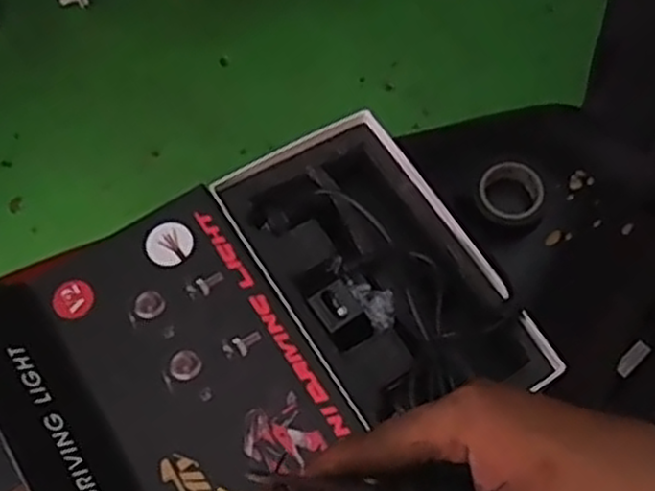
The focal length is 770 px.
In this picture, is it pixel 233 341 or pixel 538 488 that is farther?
pixel 233 341

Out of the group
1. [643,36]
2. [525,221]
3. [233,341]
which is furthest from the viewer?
[643,36]

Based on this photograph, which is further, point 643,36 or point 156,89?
point 156,89

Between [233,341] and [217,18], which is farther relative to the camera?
[217,18]

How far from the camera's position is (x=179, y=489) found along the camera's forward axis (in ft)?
1.34

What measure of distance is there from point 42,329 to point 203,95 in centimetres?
145.3

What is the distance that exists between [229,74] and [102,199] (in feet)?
1.41

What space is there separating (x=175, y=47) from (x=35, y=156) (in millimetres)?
423

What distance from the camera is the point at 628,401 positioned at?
114.4cm

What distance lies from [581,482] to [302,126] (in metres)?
1.57

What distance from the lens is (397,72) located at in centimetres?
181.7

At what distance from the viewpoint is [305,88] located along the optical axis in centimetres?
184.0

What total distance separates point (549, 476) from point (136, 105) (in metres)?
1.68

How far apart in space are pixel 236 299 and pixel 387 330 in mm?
92

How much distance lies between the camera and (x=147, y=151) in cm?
177.4

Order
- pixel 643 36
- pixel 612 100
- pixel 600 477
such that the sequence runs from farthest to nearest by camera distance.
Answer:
pixel 612 100 > pixel 643 36 > pixel 600 477

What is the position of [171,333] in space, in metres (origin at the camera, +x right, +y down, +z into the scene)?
(-0.091, 0.052, 0.447)

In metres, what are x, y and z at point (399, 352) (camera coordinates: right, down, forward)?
(0.043, 0.064, 0.454)

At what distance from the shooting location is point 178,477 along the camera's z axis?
41.2 cm

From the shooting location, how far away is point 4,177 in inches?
69.93

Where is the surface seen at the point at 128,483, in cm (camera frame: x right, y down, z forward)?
(-10.7, 12.9, 40.8)

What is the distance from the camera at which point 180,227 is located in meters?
0.48

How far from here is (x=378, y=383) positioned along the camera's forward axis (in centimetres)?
44.4
